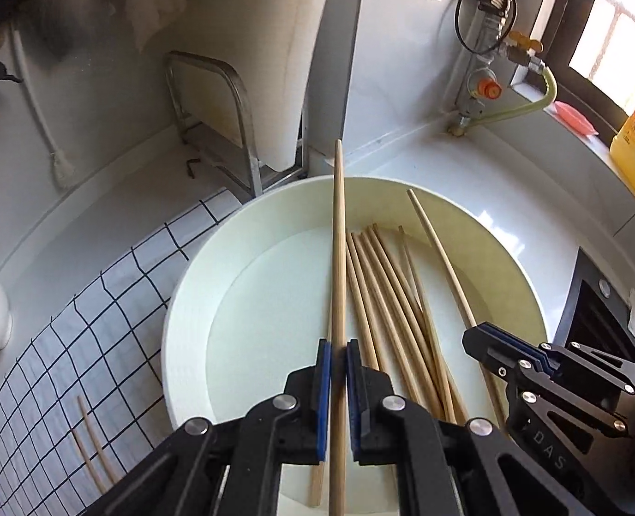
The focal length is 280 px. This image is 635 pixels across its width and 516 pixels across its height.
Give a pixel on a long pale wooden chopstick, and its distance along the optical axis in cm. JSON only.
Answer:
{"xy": [338, 254], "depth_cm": 14.3}

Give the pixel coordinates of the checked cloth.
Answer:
[85,337]

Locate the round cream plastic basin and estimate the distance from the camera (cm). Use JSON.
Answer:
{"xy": [191, 318], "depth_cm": 19.1}

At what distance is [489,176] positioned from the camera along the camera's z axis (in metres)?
0.394

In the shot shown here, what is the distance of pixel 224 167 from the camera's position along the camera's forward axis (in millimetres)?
335

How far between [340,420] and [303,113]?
284 millimetres

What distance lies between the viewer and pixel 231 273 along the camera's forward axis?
0.239 meters

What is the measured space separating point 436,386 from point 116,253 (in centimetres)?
38.1

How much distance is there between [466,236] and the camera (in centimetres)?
24.0

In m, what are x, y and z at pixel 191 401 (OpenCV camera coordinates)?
(-0.087, 0.094, 0.159)

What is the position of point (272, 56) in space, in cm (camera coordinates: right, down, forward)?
(-3.8, -15.9, 18.0)

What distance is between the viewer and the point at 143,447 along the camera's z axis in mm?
179

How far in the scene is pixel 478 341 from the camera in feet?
0.463

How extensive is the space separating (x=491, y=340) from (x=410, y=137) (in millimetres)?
344

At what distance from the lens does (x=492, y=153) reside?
16.87 inches

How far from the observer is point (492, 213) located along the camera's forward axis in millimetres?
346

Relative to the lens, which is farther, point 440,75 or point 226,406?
point 440,75

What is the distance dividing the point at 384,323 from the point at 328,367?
0.467 feet

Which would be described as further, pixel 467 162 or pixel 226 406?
pixel 467 162
